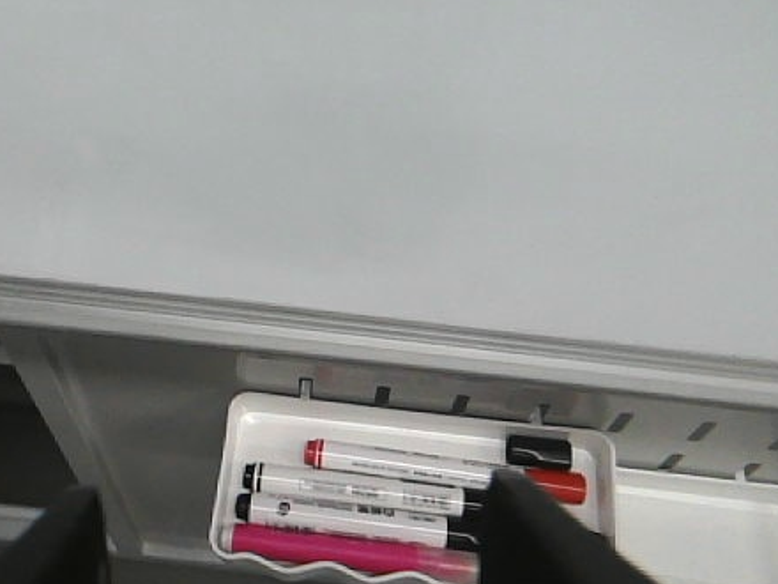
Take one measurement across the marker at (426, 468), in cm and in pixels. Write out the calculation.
Physical size ≈ 14.3 cm
Opposite edges: (304, 452), (586, 490)
Apparent size = √((586 - 304)² + (490 - 452)²) = 285 px
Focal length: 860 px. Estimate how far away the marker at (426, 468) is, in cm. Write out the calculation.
Depth = focal length · physical size / apparent size = 860 · 14.3 / 285 = 43.2 cm
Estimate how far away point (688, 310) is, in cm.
30.3
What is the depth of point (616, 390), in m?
0.317
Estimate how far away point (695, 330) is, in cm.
30.6
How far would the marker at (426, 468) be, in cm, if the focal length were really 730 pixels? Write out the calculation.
Depth = focal length · physical size / apparent size = 730 · 14.3 / 285 = 36.6 cm
